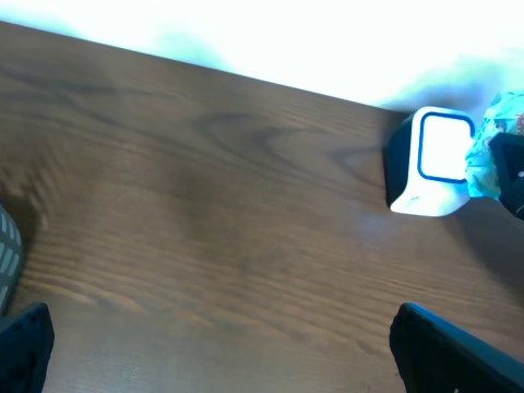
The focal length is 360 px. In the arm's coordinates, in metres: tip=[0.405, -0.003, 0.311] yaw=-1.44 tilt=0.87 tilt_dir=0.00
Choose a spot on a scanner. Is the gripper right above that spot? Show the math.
Scanner: at (431, 164)
Spot straight below the gripper: (174, 340)
Offset right in the image ≈ 0.297 m
Offset up in the image ≈ 0.201 m
Image right, in the arm's axes = (cos(yaw), sin(yaw)) = (cos(-1.44), sin(-1.44)) = (0.130, -0.991)
Image up, in the arm's axes = (-sin(yaw), cos(yaw)) = (0.991, 0.130)
Move = offset right × image right + offset up × image up = 0.297 × (0.130, -0.991) + 0.201 × (0.991, 0.130) = (0.238, -0.268) m
Target = tip + move = (0.405, -0.003) + (0.238, -0.268) = (0.643, -0.271) m
Length of the move = √(0.238² + (-0.268)²) = 0.358 m
Lined up (within 0.02 m)? 0.358 ≥ 0.02, so no
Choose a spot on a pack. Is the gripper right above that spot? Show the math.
Pack: at (515, 115)
Spot straight below the gripper: (174, 340)
Offset right in the image ≈ 0.306 m
Offset up in the image ≈ 0.199 m
Image right, in the arm's axes = (cos(yaw), sin(yaw)) = (cos(-1.44), sin(-1.44)) = (0.130, -0.991)
Image up, in the arm's axes = (-sin(yaw), cos(yaw)) = (0.991, 0.130)
Move = offset right × image right + offset up × image up = 0.306 × (0.130, -0.991) + 0.199 × (0.991, 0.130) = (0.237, -0.277) m
Target = tip + move = (0.405, -0.003) + (0.237, -0.277) = (0.642, -0.280) m
Length of the move = √(0.237² + (-0.277)²) = 0.365 m
Lined up (within 0.02 m)? 0.365 ≥ 0.02, so no
